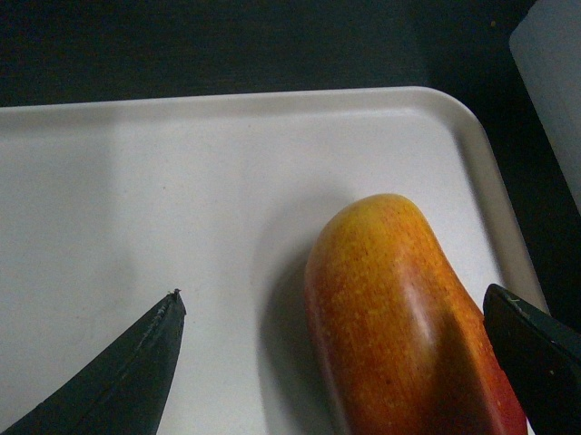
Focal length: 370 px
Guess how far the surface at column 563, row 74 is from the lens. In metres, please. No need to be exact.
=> About 0.16 m.
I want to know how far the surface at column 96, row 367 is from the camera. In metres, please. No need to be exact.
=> About 0.07 m.
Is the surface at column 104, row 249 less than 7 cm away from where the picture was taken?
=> Nope.
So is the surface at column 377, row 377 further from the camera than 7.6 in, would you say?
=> Nope.
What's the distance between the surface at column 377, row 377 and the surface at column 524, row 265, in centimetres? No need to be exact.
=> About 11 cm.
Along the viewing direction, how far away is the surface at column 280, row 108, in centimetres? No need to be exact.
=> About 18 cm.
